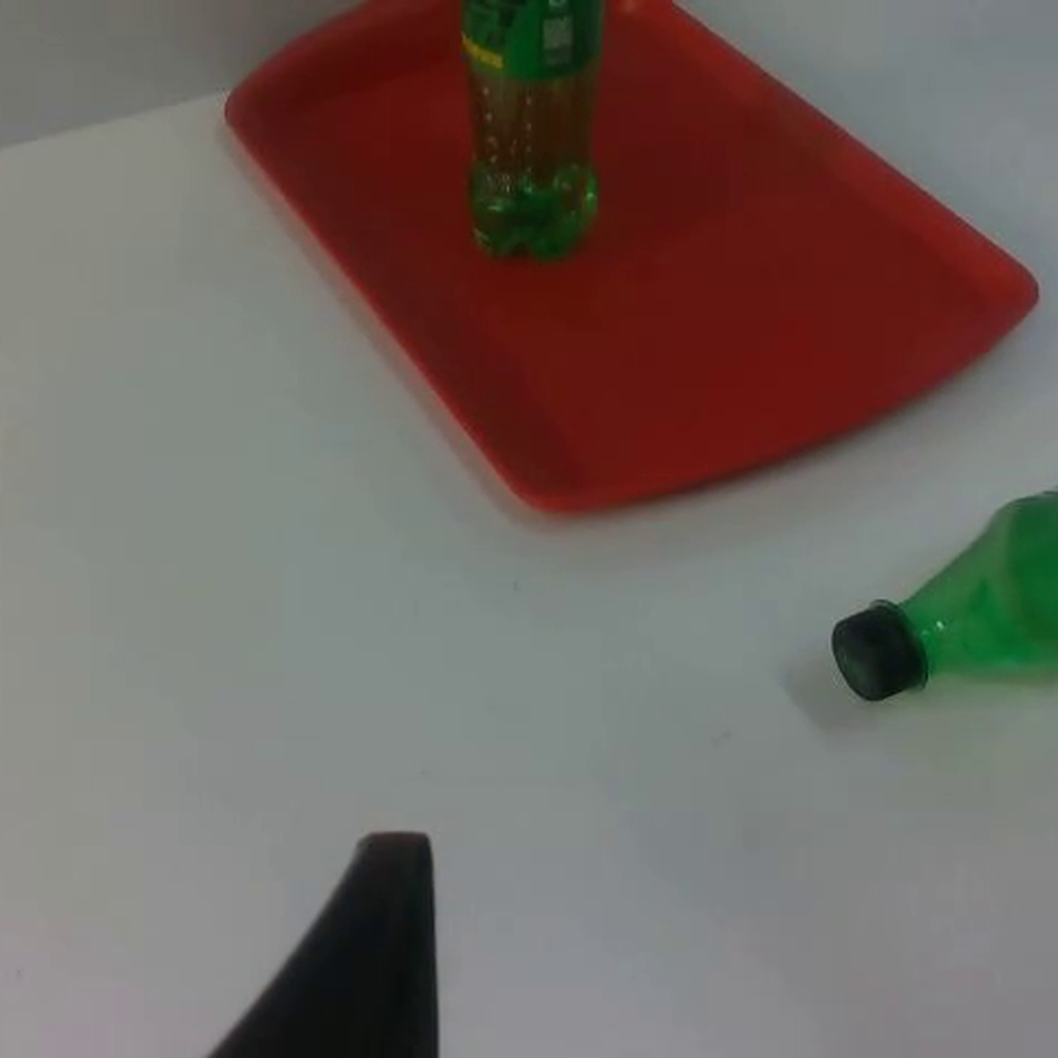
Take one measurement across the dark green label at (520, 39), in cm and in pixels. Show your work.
Physical size ≈ 5.5 cm
Edges: (463, 39), (600, 39)
Size in the image = 600 − 463 = 137 px
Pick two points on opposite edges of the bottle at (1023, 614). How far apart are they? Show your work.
Physical size ≈ 5.4 cm
Edges: (989, 525), (1047, 675)
Size in the image = √((1047 − 989)² + (675 − 525)²) = 161 px
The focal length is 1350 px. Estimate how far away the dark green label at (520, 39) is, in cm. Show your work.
Distance = focal length × physical size ÷ size in the image = 1350 × 5.5 ÷ 137 = 54.2 cm
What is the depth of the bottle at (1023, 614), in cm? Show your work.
Distance = focal length × physical size ÷ size in the image = 1350 × 5.4 ÷ 161 = 45.3 cm
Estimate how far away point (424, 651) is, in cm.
49.3
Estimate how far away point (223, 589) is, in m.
0.52
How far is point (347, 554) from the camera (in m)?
0.52
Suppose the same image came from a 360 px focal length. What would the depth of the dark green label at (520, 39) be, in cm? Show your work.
Distance = focal length × physical size ÷ size in the image = 360 × 5.5 ÷ 137 = 14.5 cm
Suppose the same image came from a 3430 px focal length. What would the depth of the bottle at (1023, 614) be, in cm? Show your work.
Distance = focal length × physical size ÷ size in the image = 3430 × 5.4 ÷ 161 = 115.0 cm
